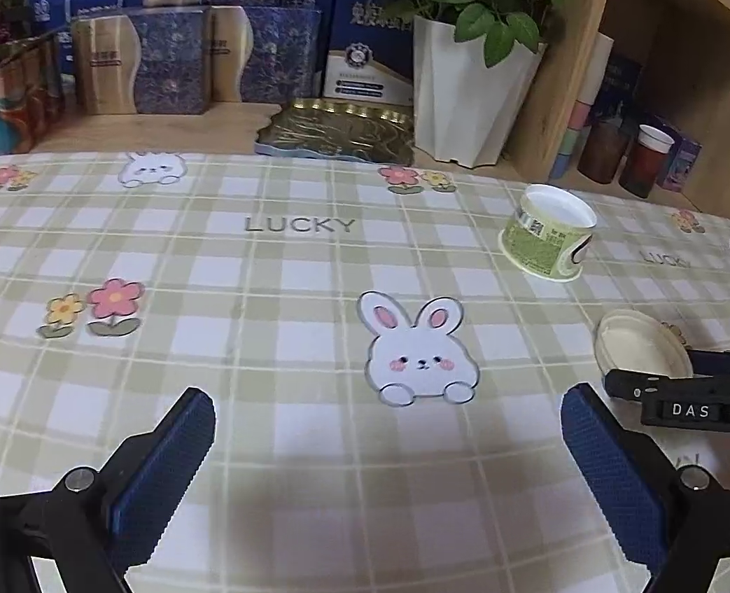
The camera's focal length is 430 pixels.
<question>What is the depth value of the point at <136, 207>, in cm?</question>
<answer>The camera is 33.7 cm from the point at <136, 207>.</answer>
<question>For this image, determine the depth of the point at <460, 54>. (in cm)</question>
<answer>It's about 42.8 cm away.</answer>
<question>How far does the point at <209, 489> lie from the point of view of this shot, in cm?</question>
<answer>18.4 cm or so.</answer>
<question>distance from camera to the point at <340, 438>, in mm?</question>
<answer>217 mm or so.</answer>
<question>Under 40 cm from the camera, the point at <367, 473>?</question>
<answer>Yep</answer>
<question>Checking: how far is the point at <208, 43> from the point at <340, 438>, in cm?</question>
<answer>Straight line: 58.9 cm.</answer>
